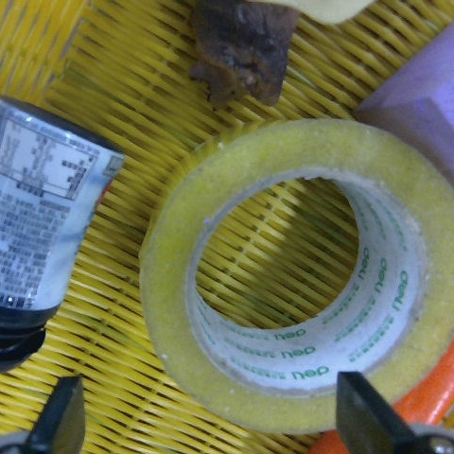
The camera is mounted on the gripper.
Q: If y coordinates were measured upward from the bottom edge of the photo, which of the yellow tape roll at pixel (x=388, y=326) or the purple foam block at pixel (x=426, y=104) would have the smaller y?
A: the yellow tape roll
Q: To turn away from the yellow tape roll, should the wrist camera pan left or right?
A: left
